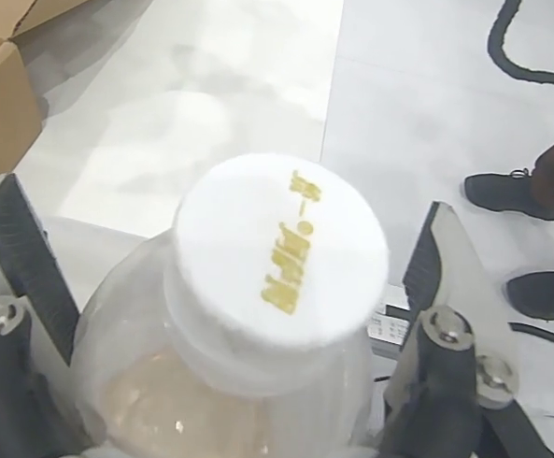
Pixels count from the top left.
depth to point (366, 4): 1.60 meters
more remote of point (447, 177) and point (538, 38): point (538, 38)
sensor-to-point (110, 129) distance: 0.28 meters
